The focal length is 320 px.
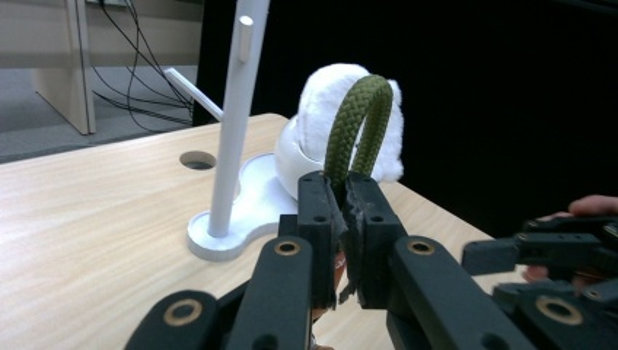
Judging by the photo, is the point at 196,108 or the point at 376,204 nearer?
the point at 376,204

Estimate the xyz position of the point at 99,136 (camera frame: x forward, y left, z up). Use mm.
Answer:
(1526, 1017, 189)

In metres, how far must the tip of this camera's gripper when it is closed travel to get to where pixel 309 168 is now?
0.221

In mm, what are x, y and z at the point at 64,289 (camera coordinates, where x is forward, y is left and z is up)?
(242, 188, -88)

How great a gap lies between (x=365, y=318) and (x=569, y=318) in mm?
267

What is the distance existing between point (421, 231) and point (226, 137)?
0.309 meters

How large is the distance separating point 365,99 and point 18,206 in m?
0.356

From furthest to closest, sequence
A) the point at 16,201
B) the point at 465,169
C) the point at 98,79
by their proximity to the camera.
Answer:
the point at 98,79
the point at 465,169
the point at 16,201

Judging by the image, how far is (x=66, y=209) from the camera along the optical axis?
0.306 m

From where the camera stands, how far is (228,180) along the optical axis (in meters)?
0.278

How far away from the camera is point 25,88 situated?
1.718 metres

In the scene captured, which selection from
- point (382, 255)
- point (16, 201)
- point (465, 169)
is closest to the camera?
point (382, 255)

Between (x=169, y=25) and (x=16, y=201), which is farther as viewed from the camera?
(x=169, y=25)

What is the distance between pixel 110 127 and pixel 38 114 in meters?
0.328

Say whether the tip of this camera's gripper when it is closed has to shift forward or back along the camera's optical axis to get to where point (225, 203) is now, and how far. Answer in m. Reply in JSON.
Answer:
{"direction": "forward", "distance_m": 0.179}

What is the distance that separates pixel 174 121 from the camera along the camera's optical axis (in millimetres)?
1820

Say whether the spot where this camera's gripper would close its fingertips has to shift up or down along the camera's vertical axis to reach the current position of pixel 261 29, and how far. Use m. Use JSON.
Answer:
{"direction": "up", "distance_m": 0.107}

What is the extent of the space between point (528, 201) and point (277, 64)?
0.946 metres

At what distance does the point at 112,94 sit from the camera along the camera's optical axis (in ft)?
6.193

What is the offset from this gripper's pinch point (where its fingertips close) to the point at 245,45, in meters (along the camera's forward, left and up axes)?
(0.083, 0.049, 0.088)

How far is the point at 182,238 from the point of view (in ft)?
1.035

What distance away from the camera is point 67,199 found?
0.318 meters

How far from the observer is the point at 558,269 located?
22.5cm

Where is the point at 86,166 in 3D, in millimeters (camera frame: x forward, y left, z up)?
(365, 259, 10)

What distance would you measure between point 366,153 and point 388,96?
0.094ft

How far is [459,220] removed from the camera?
0.488 metres
